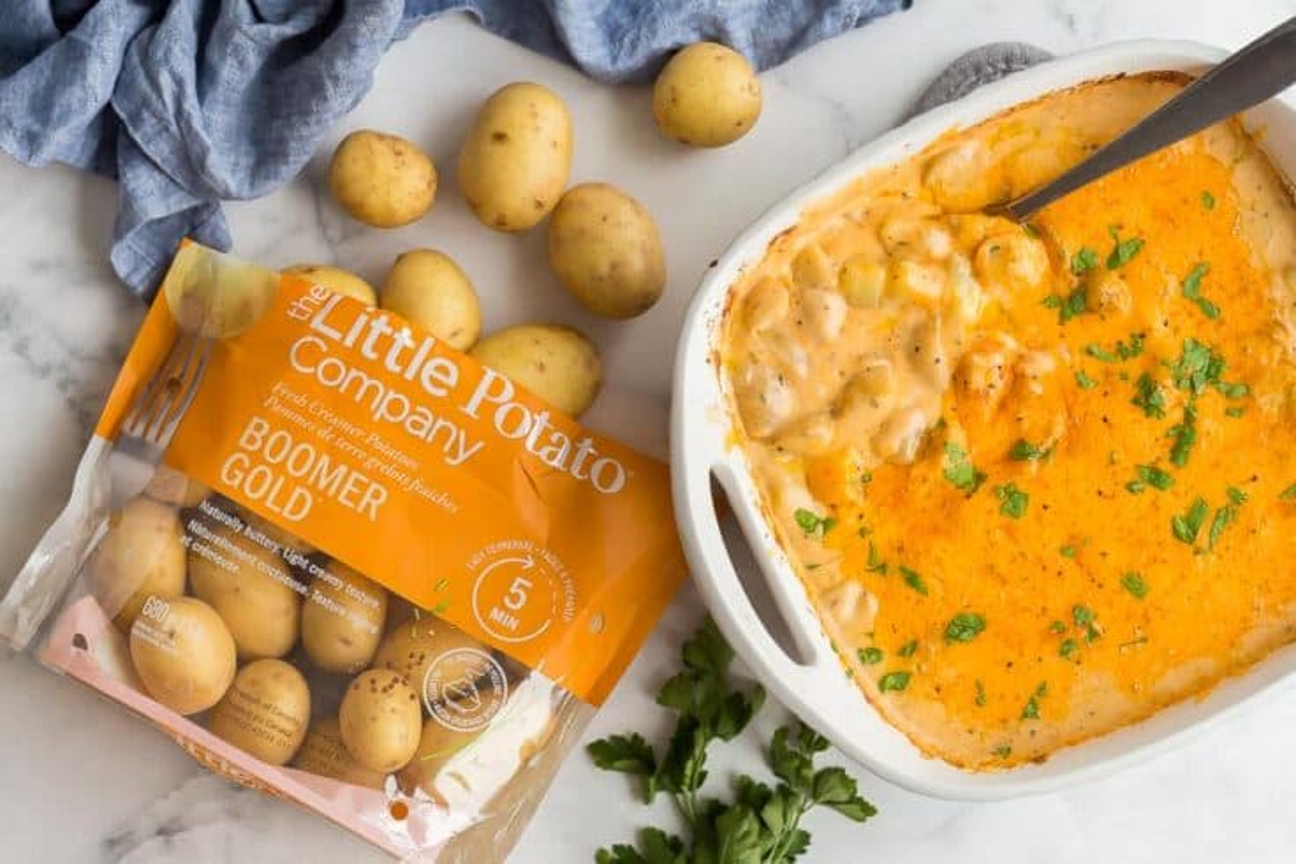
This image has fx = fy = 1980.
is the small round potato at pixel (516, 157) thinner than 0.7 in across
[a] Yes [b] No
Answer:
[b] No
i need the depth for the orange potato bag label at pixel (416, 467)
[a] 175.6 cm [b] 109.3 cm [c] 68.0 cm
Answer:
[c] 68.0 cm
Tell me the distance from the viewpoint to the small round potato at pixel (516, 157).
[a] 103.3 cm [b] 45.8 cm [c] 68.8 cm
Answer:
[c] 68.8 cm
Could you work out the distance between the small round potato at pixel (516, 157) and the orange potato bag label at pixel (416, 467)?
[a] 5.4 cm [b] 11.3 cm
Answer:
[b] 11.3 cm
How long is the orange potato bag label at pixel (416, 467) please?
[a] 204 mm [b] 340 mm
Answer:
[a] 204 mm
